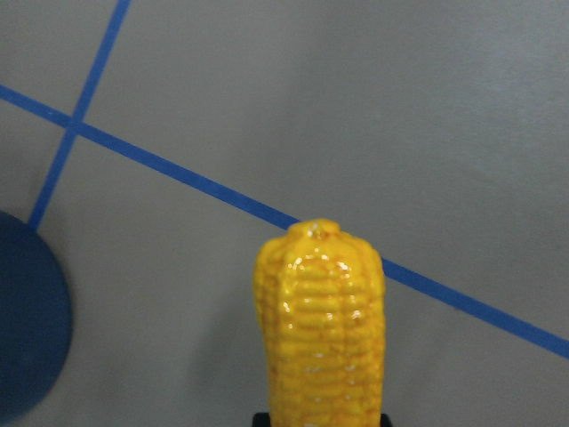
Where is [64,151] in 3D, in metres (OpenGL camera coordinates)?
(-0.165, 0.045, -0.307)

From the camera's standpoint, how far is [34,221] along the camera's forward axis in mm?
308

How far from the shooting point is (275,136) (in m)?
0.28

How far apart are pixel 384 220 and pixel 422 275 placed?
4.2 cm

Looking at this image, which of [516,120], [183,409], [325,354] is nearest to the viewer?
[325,354]

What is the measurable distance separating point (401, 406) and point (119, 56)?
12.24 inches

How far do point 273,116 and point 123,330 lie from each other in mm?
184

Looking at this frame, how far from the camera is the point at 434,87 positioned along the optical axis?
264 mm

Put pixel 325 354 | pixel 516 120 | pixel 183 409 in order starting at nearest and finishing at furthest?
pixel 325 354
pixel 516 120
pixel 183 409

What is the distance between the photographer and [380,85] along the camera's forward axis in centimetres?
27.0

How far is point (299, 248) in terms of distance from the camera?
0.424ft

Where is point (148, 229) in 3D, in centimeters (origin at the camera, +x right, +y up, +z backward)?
(-9.7, -1.3, -29.2)

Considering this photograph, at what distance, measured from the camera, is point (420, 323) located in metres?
0.26

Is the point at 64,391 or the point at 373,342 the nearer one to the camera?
the point at 373,342

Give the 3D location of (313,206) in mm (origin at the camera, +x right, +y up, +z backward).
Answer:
(19, 3, -273)

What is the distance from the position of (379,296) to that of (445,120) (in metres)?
0.17

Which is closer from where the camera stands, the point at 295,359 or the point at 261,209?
the point at 295,359

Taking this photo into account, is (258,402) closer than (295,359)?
No

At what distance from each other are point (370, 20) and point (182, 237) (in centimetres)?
19.5

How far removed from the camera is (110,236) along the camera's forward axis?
297mm

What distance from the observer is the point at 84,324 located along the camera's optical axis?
29.7 cm

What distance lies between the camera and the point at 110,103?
30.2 centimetres

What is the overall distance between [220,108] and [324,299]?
0.660ft
